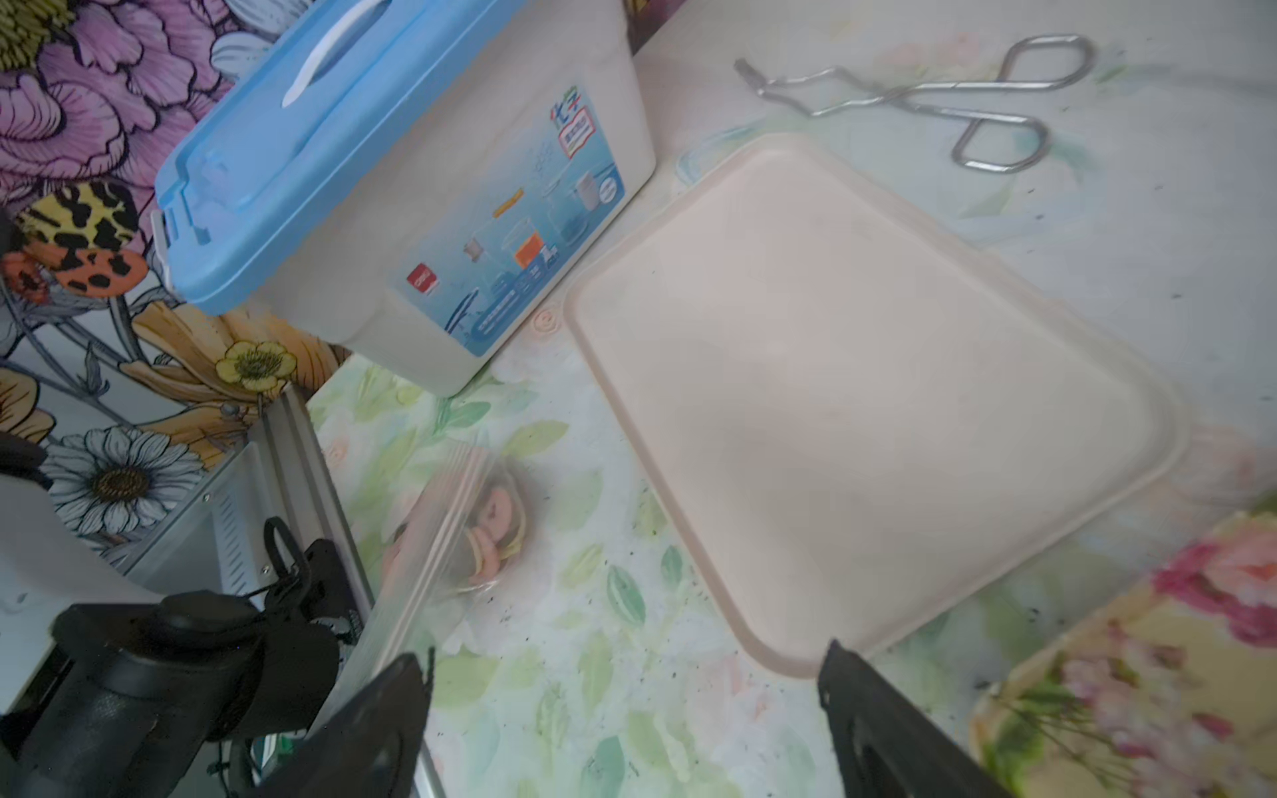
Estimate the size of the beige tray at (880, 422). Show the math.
Physical size ≈ 31.4 cm
Edge pixels: (732, 157), (994, 578)
Size in the image = √((994 − 732)² + (578 − 157)²) = 496 px
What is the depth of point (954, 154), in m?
0.29
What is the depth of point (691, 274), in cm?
33.5
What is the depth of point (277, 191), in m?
0.23
